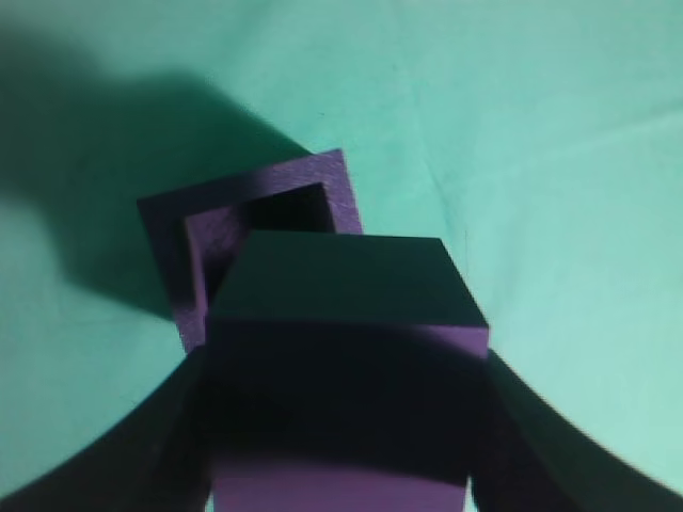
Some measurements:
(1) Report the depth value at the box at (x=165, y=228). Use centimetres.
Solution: 20.8
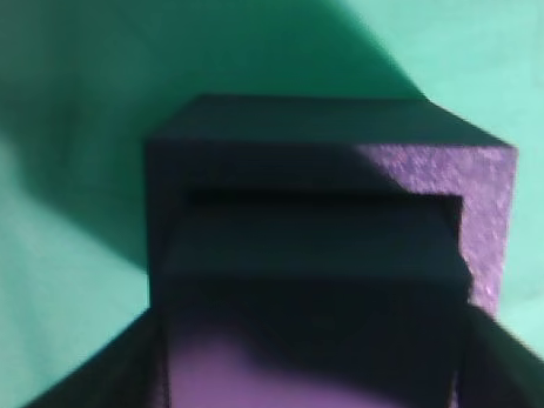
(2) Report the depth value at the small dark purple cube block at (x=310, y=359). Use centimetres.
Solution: 10.8
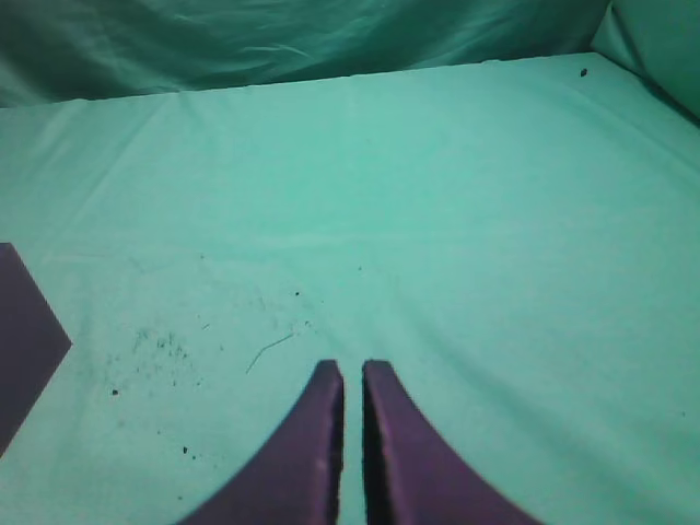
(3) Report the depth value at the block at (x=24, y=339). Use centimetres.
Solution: 30.5
